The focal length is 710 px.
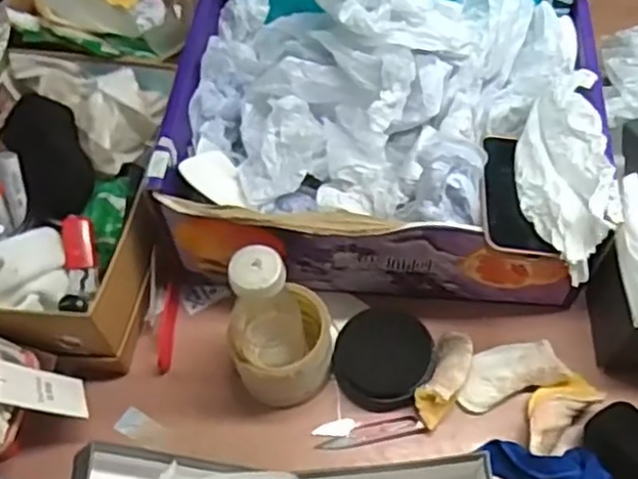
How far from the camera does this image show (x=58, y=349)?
0.65 m

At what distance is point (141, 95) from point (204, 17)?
0.10m

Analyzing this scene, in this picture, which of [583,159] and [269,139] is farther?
[269,139]

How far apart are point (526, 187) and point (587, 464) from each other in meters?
0.24

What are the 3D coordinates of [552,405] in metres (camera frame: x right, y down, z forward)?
(0.207, 0.148, 0.614)

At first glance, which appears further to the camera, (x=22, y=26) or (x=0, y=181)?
(x=22, y=26)

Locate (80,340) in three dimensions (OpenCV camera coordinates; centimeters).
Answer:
(-20.9, 9.0, 65.2)

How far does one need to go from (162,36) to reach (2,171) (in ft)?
0.79

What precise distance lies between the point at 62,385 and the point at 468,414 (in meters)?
0.36

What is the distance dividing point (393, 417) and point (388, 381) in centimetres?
3.7

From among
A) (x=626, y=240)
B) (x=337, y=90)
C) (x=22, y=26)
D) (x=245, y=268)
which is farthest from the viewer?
(x=22, y=26)

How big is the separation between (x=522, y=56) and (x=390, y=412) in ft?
1.25

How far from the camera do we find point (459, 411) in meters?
0.65

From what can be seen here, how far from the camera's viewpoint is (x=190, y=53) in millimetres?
711

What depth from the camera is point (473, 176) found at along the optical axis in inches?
23.67

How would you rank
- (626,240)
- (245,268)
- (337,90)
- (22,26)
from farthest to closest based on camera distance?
(22,26) → (337,90) → (626,240) → (245,268)

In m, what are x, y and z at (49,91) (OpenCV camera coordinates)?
(-0.279, -0.154, 0.787)

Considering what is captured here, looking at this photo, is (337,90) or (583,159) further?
(337,90)

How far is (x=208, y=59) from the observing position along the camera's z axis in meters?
0.70

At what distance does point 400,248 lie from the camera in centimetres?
62.2

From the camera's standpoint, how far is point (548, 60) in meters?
0.70

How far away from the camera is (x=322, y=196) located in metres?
0.65

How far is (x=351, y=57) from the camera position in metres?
0.65
